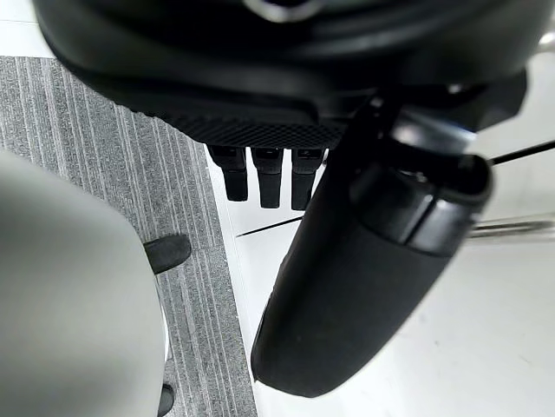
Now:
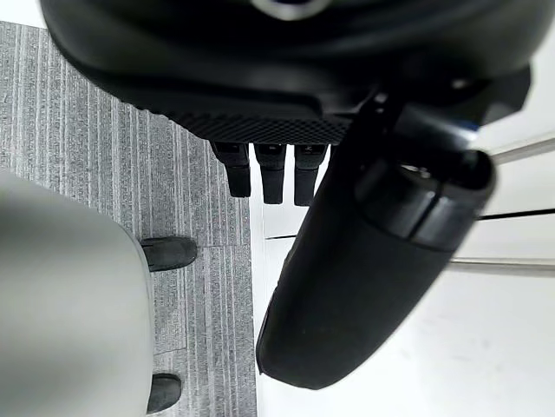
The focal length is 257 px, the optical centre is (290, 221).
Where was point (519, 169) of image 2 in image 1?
hidden
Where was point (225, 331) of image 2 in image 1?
[210, 335]
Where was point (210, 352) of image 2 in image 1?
[198, 358]
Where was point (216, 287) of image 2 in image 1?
[194, 292]
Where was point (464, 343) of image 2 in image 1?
hidden
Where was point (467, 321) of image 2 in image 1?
hidden
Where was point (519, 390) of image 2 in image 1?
[453, 367]
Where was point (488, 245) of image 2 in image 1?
hidden
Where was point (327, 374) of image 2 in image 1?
on the gripper
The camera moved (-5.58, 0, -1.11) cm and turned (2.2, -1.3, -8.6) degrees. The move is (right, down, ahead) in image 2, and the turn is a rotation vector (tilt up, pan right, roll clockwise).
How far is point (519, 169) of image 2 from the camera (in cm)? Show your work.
In image 1: hidden, so can't triangulate
Depth by eye ≈ 15.0 cm
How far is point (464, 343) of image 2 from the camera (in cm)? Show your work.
In image 1: hidden, so can't triangulate
Depth by eye ≈ 18.4 cm
